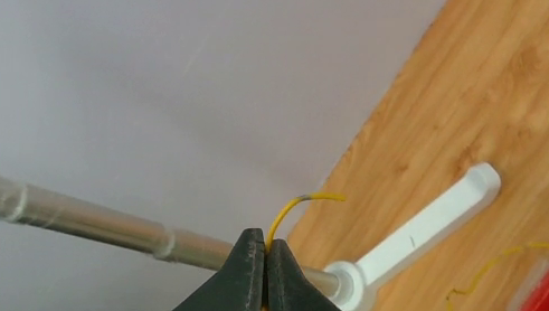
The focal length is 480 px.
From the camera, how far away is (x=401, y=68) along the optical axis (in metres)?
0.600

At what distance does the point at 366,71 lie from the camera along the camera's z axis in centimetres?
57.6

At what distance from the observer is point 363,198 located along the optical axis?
55.3cm

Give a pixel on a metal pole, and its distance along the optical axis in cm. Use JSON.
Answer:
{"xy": [10, 204], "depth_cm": 24.8}

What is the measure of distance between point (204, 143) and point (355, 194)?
188 millimetres

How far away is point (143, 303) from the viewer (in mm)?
534

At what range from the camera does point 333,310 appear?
0.283ft

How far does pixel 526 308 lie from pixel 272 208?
31.6 centimetres

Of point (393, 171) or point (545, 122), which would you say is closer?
point (545, 122)

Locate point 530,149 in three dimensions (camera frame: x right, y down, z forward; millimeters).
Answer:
(236, -5, 447)

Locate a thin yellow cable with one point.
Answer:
(318, 196)

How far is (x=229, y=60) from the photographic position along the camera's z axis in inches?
19.02

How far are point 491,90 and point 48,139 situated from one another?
0.433m

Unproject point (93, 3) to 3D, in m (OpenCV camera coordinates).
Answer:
(-0.150, -0.125, 0.403)

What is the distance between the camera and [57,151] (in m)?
0.429

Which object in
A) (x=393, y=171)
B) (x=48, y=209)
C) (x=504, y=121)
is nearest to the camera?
(x=48, y=209)

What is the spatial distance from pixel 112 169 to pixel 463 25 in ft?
1.375

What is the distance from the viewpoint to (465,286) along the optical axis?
431 millimetres

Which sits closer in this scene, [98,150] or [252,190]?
[98,150]
